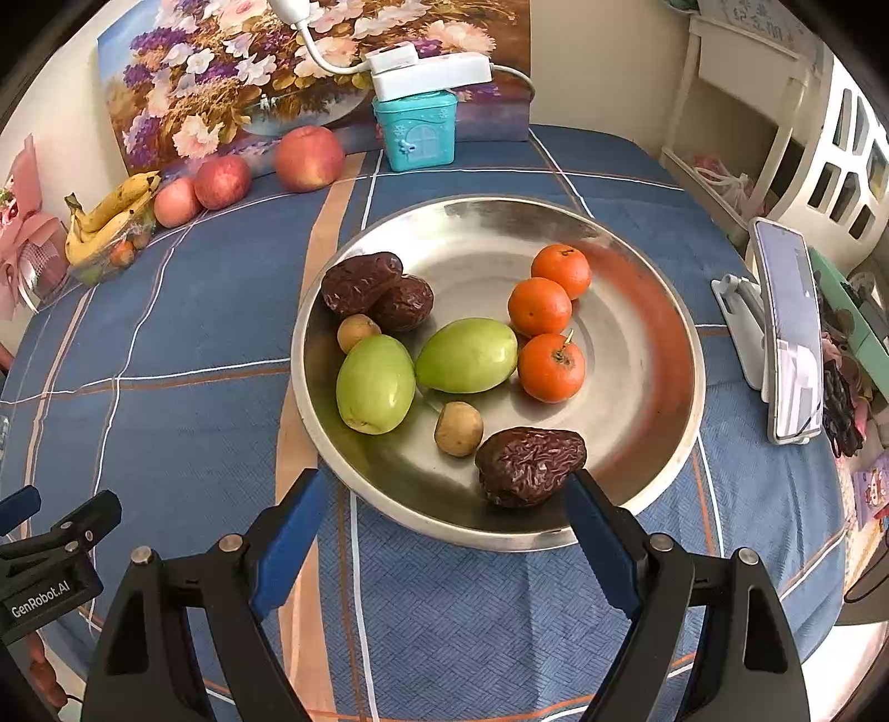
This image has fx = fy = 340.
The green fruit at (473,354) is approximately 4.7 cm in width.
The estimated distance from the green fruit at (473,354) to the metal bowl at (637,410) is 9.9 cm.
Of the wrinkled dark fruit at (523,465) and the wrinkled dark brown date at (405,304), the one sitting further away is the wrinkled dark brown date.
